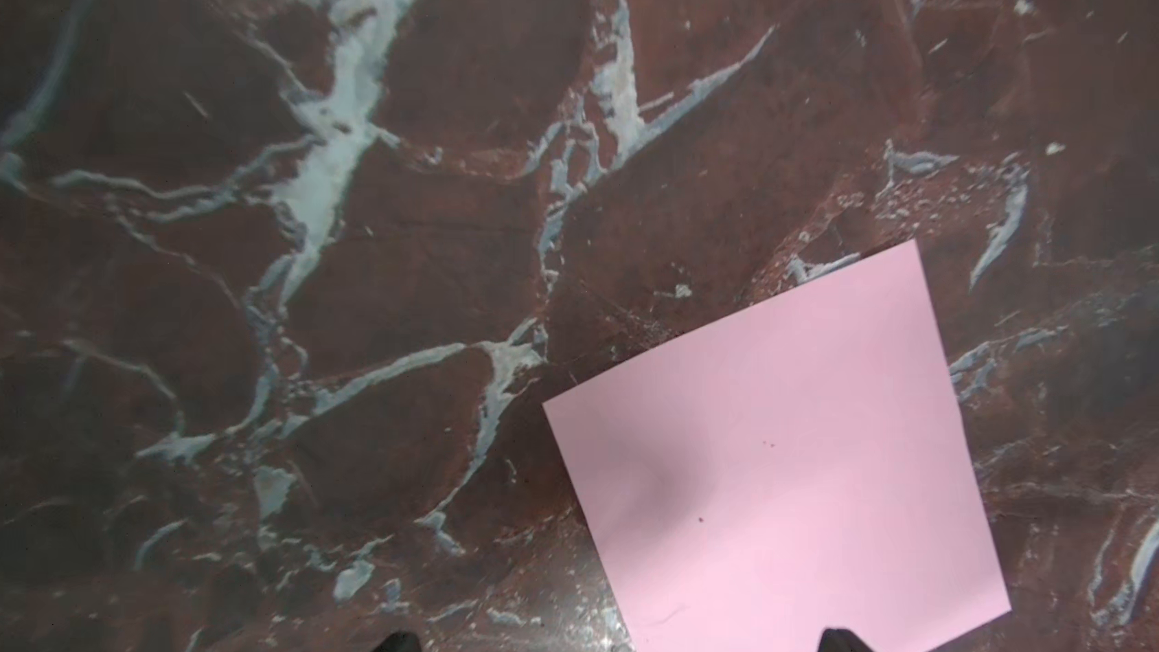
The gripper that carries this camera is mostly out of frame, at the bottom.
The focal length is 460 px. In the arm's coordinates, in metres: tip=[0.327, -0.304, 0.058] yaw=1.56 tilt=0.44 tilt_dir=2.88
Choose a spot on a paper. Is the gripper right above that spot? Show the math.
Paper: pixel (767, 460)
Spot straight below the gripper: (602, 560)
Gap right in the image ≈ 0.051 m
Gap up in the image ≈ 0.028 m
Image right, in the arm's axes = (cos(yaw), sin(yaw)) = (cos(1.56), sin(1.56)) = (0.011, 1.000)
Image up, in the arm's axes = (-sin(yaw), cos(yaw)) = (-1.000, 0.011)
Move = gap right × image right + gap up × image up = 0.051 × (0.011, 1.000) + 0.028 × (-1.000, 0.011) = (-0.027, 0.051) m
Target = tip + move = (0.327, -0.304) + (-0.027, 0.051) = (0.300, -0.253) m
Length of the move = √((-0.027)² + 0.051²) = 0.058 m
Lined up (within 0.02 m)? 0.058 ≥ 0.02, so no
